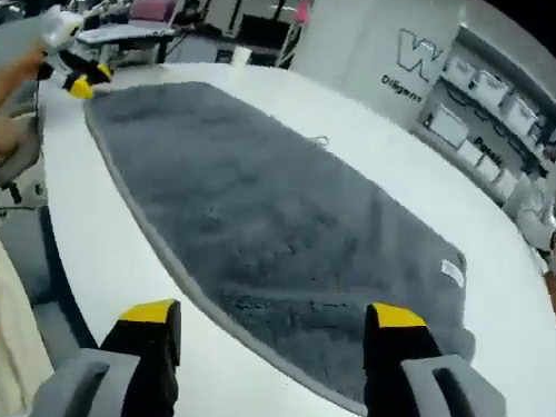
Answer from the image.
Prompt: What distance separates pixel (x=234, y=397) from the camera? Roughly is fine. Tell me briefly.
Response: Pixel (x=234, y=397) appears at a camera distance of 5 inches.

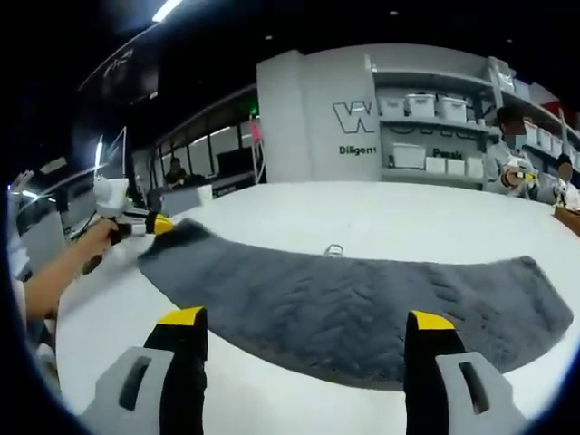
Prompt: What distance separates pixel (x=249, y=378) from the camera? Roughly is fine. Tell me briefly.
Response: Pixel (x=249, y=378) appears at a camera distance of 5 inches.

